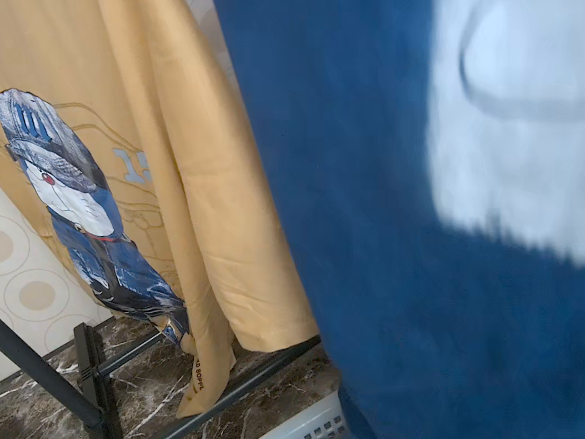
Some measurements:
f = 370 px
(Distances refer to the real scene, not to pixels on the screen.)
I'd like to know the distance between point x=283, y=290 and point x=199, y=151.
I get 98 mm.

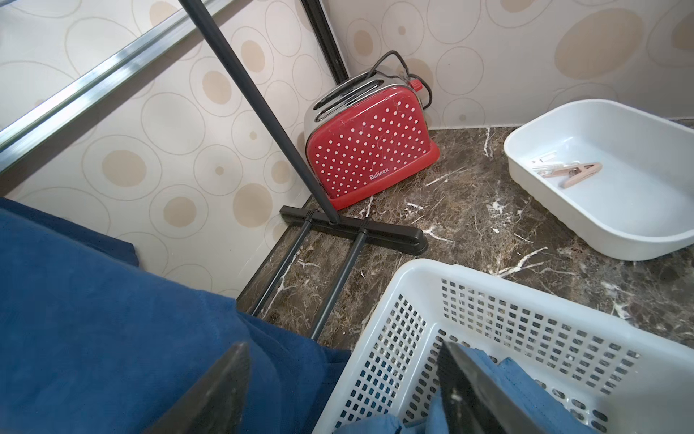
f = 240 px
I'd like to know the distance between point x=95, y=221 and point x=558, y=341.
I get 658 mm.

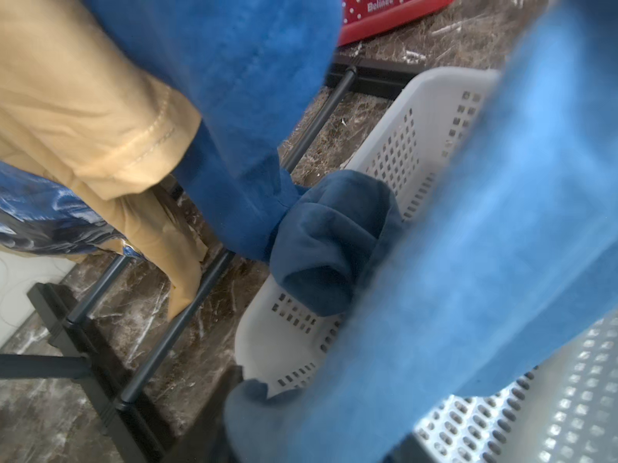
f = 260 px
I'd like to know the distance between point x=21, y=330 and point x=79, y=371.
I get 232 mm.

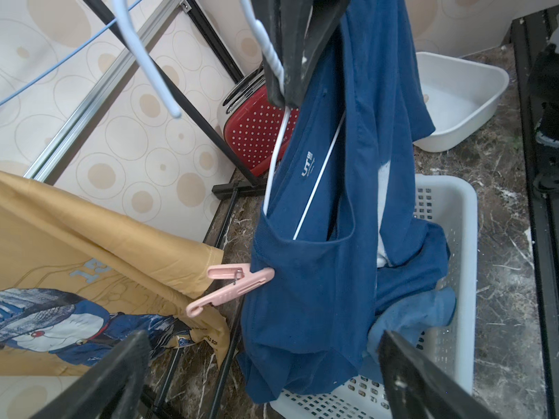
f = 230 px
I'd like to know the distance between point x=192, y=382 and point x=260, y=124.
I get 611 mm.

